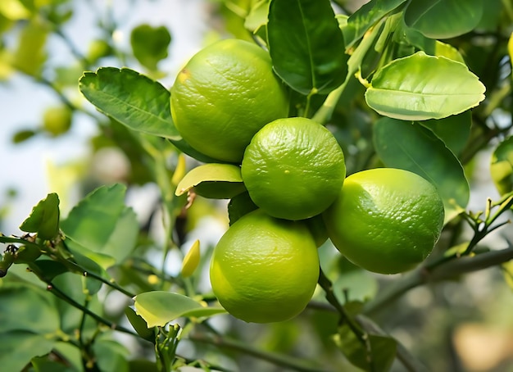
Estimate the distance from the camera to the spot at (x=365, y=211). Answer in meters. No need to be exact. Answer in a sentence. In camera coordinates, the spot at (x=365, y=211) has a depth of 0.38 m.
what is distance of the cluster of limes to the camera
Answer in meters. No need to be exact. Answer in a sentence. Looking through the camera, the cluster of limes is about 0.37 m away.
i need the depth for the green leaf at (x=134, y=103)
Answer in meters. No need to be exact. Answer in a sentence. The range from the camera to the green leaf at (x=134, y=103) is 0.42 m.
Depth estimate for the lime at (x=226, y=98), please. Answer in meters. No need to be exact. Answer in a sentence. The distance between the lens and the lime at (x=226, y=98) is 0.38 m.
